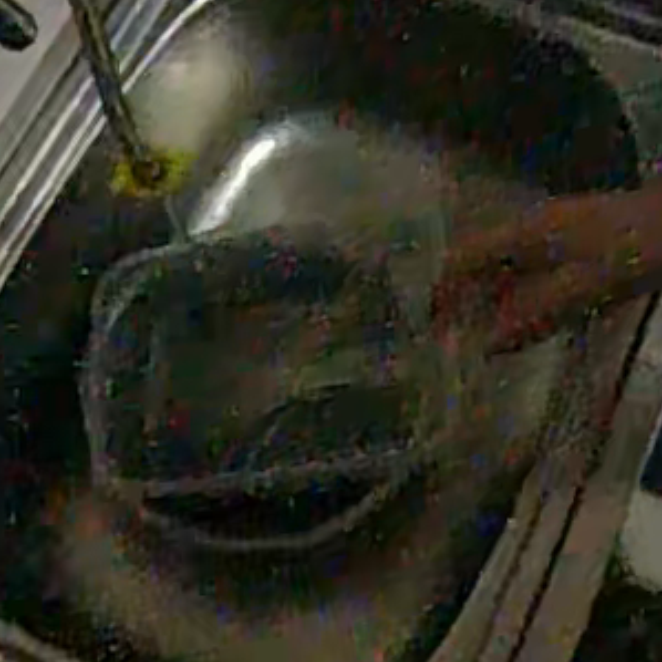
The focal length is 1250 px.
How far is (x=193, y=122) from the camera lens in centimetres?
85.2

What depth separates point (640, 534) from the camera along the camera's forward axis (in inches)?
25.10

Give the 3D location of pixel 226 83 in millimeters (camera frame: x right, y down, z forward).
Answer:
(-70, -167, 839)

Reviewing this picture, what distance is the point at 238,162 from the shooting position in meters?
0.87

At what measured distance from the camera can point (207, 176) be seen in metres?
0.88

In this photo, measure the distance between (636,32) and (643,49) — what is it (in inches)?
0.45

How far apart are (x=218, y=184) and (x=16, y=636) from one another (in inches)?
14.01

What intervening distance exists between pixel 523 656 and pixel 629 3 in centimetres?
38.0

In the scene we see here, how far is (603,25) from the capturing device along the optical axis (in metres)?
0.75

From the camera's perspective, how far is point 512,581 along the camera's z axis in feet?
2.11

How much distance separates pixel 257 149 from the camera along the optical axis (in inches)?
34.30

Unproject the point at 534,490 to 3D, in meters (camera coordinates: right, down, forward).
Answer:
(0.113, 0.088, 0.692)

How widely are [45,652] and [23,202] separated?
0.25 meters

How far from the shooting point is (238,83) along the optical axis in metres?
0.84

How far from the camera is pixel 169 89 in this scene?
32.36 inches

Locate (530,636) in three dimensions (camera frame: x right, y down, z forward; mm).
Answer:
(100, 152, 628)
